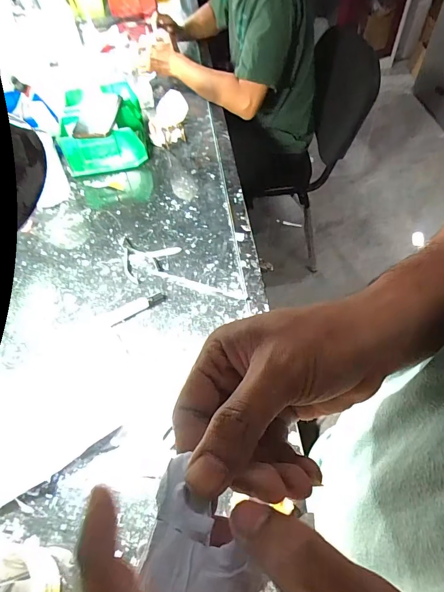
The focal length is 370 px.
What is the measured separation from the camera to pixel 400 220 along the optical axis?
64.15 inches

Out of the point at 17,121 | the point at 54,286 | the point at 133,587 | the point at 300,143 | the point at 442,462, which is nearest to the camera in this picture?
the point at 133,587

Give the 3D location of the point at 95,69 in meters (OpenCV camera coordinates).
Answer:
(-0.370, -0.663, 1.073)

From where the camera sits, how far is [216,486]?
0.481ft

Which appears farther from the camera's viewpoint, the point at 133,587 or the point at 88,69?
the point at 88,69

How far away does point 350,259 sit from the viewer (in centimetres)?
153.3

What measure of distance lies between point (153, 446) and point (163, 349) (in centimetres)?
13.4

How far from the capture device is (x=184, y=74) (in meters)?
0.939

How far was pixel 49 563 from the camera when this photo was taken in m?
0.389

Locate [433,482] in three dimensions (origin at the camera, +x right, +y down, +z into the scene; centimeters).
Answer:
(10.5, 9.3, 18.2)

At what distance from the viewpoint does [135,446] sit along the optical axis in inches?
17.84

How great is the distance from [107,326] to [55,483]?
0.216 meters

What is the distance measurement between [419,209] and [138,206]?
4.667 ft

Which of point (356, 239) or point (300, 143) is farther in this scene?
point (356, 239)

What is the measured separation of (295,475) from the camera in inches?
6.60

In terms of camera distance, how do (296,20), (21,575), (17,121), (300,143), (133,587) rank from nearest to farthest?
(133,587) < (21,575) < (17,121) < (296,20) < (300,143)

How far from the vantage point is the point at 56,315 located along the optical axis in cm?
57.8

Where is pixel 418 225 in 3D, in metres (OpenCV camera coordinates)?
(0.870, -0.310, 1.621)

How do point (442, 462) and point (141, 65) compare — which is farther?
point (141, 65)

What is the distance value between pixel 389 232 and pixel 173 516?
168.3 centimetres

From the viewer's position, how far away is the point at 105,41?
3.918 ft

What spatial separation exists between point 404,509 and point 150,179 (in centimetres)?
71.8

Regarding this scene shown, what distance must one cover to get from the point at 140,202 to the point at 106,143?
0.485 feet
